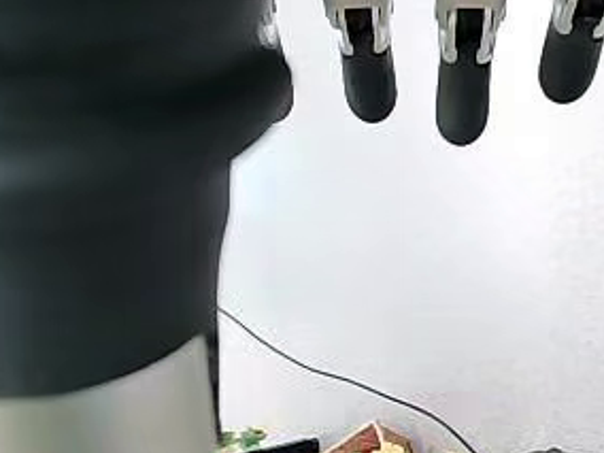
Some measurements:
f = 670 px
**How do the surface at (237, 45) and the surface at (371, 211) compare, which is closer to the camera?**
The surface at (237, 45)

**How do the surface at (498, 339) and the surface at (481, 41) compare, which is closer to the camera?**
The surface at (481, 41)

**How do the surface at (571, 247) and the surface at (462, 417) compare, which is closer to the camera?**
The surface at (571, 247)

**Compute the depth of the surface at (490, 288) in camera coordinates.**
94.1 cm

